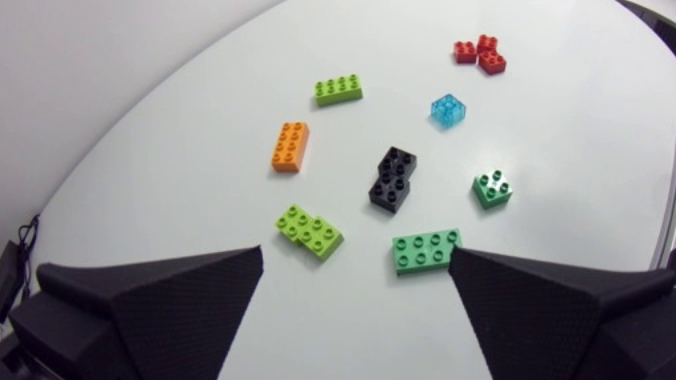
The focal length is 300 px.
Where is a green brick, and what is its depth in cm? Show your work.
Position in the image: (424, 250)
Edges: (393, 256), (454, 248)
Apparent size = √((454 − 393)² + (256 − 248)²) = 62 px
Physical size ≈ 5.6 cm
Depth = focal length × physical size / apparent size = 300 × 5.6 / 62 = 27.1 cm
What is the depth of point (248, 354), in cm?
25.0
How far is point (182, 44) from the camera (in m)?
0.568
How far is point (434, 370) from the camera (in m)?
0.219
